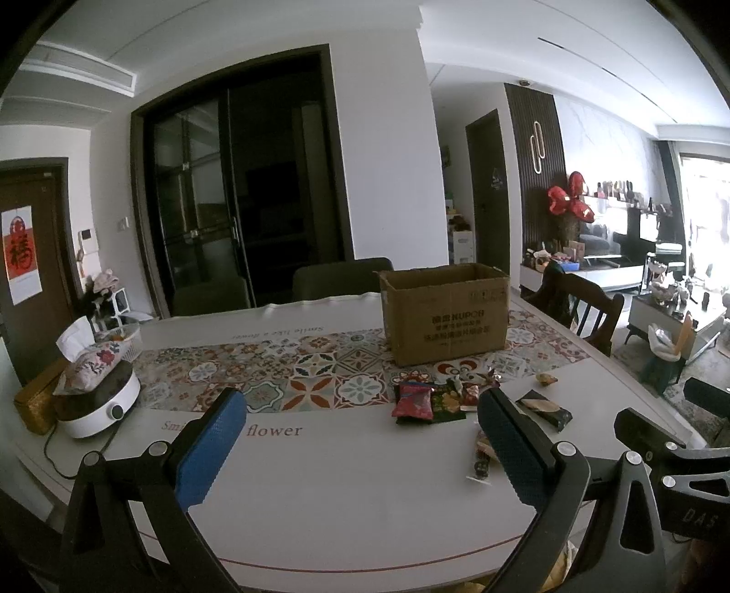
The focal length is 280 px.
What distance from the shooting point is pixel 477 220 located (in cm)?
347.0

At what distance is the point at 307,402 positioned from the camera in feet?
1.470

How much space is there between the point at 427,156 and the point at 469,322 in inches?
55.31

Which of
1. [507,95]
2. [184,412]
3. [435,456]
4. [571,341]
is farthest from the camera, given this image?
[507,95]

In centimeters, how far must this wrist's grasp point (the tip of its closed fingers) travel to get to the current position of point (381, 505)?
21.8

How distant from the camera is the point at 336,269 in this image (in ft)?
3.294

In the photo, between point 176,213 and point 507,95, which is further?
point 507,95

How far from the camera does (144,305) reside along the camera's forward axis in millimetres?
1703

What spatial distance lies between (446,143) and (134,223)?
427.6 cm

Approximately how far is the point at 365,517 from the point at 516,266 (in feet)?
9.899

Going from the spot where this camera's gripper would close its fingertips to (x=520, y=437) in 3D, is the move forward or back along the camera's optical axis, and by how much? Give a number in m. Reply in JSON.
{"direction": "back", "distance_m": 0.059}

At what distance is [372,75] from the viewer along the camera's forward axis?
1.278 meters

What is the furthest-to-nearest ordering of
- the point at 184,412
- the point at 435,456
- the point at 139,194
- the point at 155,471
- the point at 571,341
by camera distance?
the point at 139,194 → the point at 571,341 → the point at 184,412 → the point at 435,456 → the point at 155,471

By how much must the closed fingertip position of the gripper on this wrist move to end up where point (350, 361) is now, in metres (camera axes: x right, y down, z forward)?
(-0.023, 0.069, 0.432)

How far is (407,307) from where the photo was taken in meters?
0.470

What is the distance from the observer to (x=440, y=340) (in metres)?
0.497

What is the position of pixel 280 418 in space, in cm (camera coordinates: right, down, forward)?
(-13.0, 17.4, 41.1)

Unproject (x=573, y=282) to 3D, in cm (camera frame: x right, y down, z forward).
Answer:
(67.3, -8.9, 70.5)

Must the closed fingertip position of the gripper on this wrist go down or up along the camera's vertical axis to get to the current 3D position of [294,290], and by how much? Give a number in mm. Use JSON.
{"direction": "up", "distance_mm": 106}

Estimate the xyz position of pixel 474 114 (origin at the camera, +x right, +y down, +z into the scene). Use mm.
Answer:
(1419, -2464, 2699)

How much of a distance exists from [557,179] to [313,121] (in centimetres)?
247.8

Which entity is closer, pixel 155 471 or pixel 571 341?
pixel 155 471

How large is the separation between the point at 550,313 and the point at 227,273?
6.253 feet

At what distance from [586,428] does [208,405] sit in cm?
63.1

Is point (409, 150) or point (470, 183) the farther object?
point (470, 183)

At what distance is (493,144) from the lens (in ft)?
8.420

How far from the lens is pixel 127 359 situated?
1.948 ft
